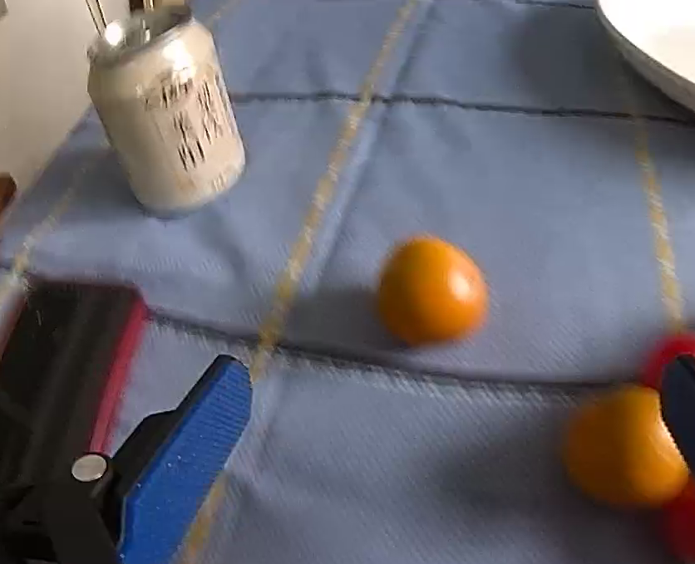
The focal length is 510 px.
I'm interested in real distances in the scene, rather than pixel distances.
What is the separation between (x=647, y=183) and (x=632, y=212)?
24 mm

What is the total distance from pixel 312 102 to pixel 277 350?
166mm

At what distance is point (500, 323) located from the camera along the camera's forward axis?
0.617 feet

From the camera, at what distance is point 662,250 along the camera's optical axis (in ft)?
0.628

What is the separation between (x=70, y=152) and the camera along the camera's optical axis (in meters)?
0.306

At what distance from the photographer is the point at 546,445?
0.510ft

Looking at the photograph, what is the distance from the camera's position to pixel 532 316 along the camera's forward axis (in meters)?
0.187

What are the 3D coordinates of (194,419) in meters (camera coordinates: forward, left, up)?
(0.097, 0.031, -0.027)

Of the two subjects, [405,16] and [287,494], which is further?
[405,16]

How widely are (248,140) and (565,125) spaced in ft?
0.587

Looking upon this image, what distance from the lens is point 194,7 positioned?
0.411 m

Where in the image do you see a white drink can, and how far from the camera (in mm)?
(168, 110), 207 mm

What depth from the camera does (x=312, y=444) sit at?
172 millimetres

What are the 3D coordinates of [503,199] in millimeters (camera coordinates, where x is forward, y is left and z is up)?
(225, -71, 38)

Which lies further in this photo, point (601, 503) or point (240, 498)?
point (240, 498)

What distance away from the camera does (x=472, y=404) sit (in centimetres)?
17.1

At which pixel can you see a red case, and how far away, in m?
(64, 380), 0.194 m

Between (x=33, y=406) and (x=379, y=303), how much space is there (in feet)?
0.517

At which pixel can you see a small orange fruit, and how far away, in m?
[431, 290], 0.167 m

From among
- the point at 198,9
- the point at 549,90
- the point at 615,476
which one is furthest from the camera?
the point at 198,9
